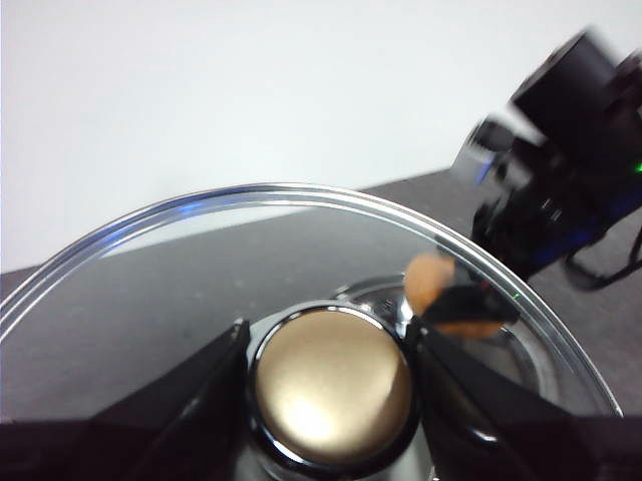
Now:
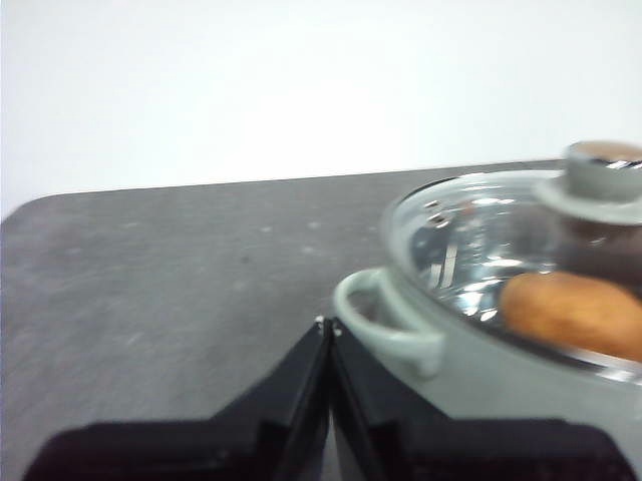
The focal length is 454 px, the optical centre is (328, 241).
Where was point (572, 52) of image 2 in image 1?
[435, 91]
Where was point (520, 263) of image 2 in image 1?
hidden
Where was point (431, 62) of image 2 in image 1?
[320, 116]
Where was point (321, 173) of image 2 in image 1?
[238, 218]
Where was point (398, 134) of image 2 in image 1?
[301, 176]
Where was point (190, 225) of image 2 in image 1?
[129, 301]
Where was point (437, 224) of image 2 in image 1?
hidden
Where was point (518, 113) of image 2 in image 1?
[398, 144]
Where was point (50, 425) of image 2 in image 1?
out of view
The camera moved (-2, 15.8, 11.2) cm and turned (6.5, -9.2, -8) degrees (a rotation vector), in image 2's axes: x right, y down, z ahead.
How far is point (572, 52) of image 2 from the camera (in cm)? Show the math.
Match in image 1: (435, 91)
Lens distortion: small
Corrected for the turn = (435, 91) rotated by (-6.5, 9.2, 8) degrees = (528, 161)
Parallax in y = 161 - 52 = 109 px
Pixels from centre = 161 - 241 = -80 px
Depth = (focal length * move down - pixels from centre * move ahead) / parallax = (454 * 15.8 - (-80) * 11.2) / 109 = (7173.2 - (-896)) / 109 = 8069.2 / 109 = 74.0 cm
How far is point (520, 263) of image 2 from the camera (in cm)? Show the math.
Match in image 1: hidden, so can't triangulate
Estimated depth ≈ 37.1 cm
